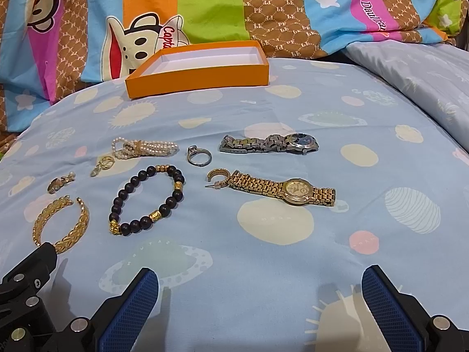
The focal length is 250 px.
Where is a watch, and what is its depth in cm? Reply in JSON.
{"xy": [299, 143], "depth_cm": 21.3}
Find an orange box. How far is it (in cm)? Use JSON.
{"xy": [221, 58], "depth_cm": 43.7}
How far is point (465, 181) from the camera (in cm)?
18.7
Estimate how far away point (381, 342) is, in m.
0.105
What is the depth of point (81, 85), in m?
0.444
